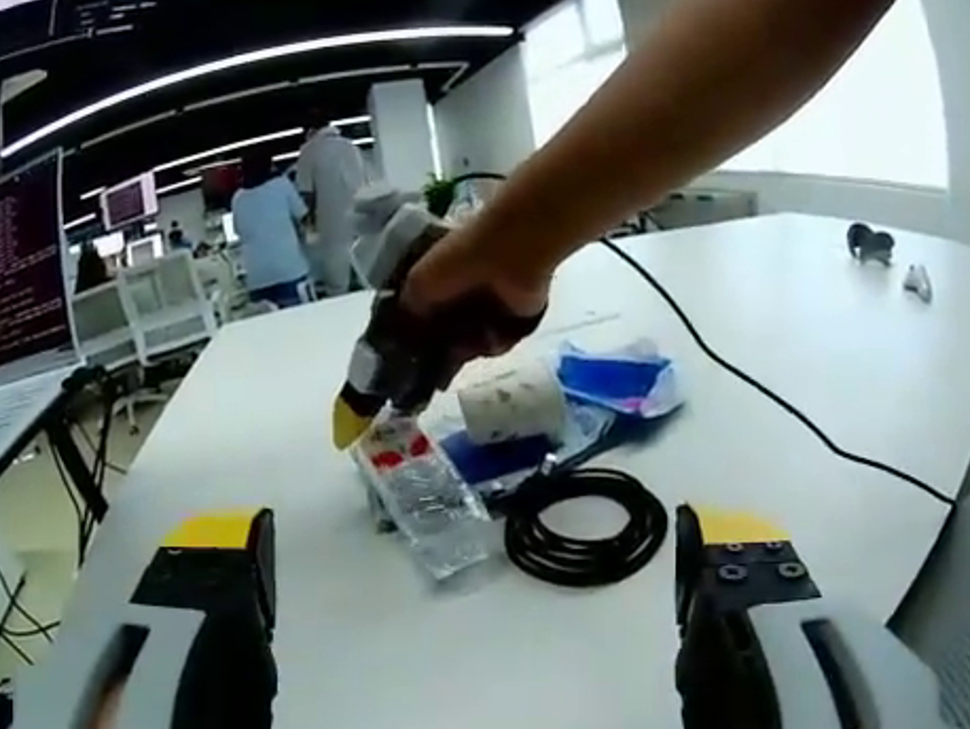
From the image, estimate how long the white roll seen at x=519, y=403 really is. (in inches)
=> Probably 3.3 in.
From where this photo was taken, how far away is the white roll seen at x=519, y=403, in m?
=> It's about 0.367 m away.
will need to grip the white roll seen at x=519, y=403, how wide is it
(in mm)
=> About 56 mm.
